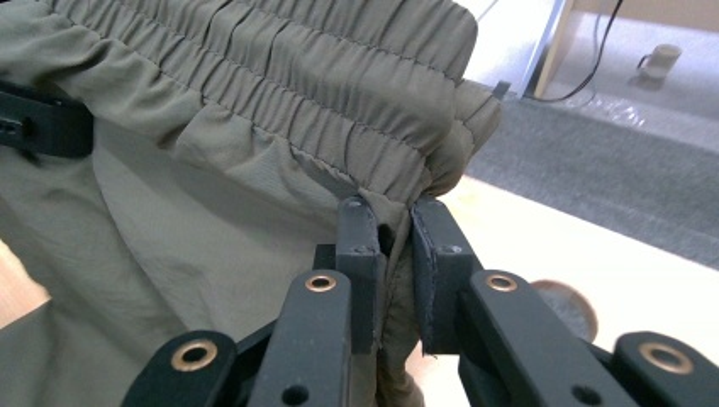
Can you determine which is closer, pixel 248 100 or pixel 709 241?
pixel 248 100

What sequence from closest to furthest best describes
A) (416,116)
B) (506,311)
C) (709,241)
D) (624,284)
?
1. (506,311)
2. (416,116)
3. (624,284)
4. (709,241)

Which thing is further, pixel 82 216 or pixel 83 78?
pixel 82 216

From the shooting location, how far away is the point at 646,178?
44.37 inches

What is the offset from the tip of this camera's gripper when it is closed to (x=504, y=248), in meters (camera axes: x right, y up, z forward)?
(0.100, -0.027, 0.162)

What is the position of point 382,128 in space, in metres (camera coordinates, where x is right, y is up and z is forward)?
(0.006, 0.019, 0.094)

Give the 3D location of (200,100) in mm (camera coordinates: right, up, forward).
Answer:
(-47, 30, 108)

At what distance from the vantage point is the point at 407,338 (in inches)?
3.56

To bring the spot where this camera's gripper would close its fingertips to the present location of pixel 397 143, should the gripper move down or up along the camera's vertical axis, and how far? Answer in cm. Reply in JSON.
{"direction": "up", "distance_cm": 2.2}

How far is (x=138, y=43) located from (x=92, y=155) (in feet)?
0.178

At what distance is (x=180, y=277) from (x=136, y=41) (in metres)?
0.080

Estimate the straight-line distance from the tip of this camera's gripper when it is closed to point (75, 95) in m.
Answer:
0.116

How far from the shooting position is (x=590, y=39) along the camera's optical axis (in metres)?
1.360

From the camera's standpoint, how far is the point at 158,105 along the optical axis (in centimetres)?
11.1

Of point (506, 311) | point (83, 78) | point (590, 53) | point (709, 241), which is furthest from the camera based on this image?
point (590, 53)

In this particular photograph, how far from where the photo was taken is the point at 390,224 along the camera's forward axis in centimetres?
9.2

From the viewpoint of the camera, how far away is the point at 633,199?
1.086 m

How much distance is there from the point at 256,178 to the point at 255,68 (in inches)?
1.27

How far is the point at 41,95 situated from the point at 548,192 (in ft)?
3.999

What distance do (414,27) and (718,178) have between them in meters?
1.475

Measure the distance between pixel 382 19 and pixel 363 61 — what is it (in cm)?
1.2

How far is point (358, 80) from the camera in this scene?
9.1 cm

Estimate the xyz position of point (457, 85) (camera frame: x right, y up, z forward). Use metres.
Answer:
(0.025, 0.030, 0.095)

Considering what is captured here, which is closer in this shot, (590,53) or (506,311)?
(506,311)

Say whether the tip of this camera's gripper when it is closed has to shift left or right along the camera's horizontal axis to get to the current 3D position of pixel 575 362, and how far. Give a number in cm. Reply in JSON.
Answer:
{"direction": "right", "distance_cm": 2.1}

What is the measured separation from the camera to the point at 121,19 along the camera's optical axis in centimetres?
12.6

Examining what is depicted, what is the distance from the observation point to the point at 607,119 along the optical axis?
1.305 metres
